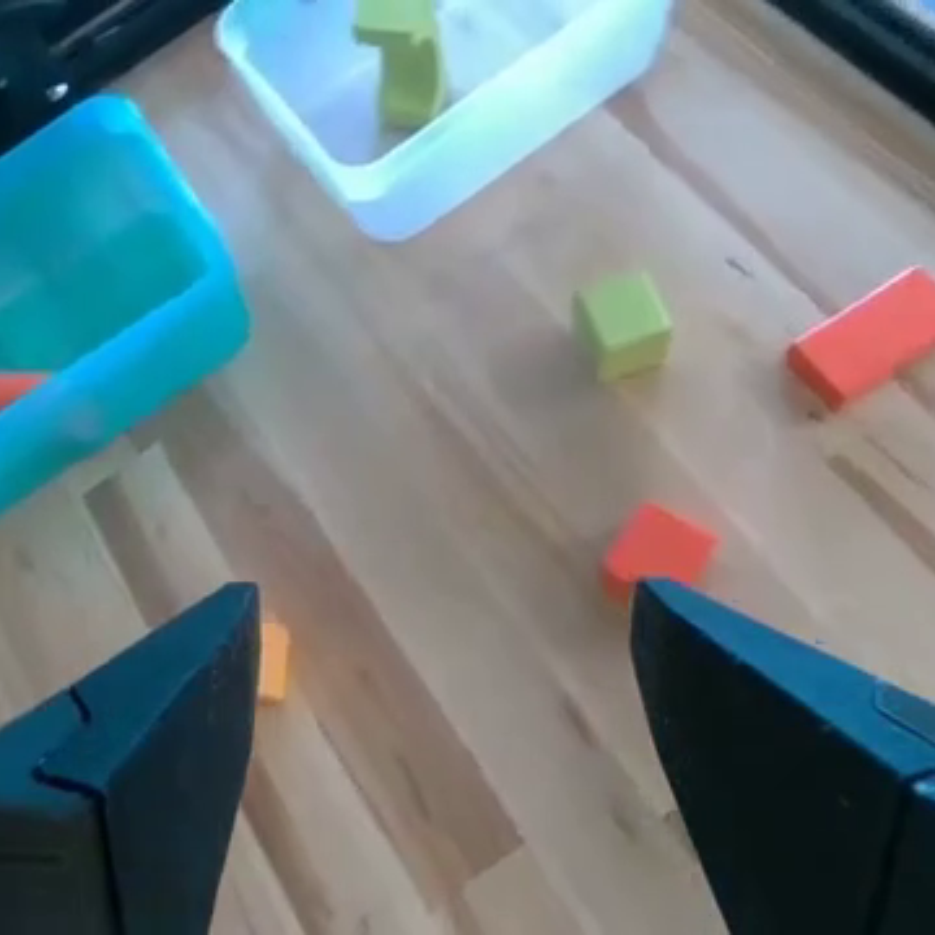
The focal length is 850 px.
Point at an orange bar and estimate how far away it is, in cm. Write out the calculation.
Pixel: (845, 359)
Edge pixels: (857, 303), (898, 370)
Size in the image = sqrt((898 - 857)**2 + (370 - 303)**2) = 79 px
True size ~ 3.1 cm
Distance = focal length * true size / size in the image = 850 * 3.1 / 79 = 33.4 cm
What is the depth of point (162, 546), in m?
0.380
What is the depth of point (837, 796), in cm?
6.6
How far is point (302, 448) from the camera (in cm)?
38.2
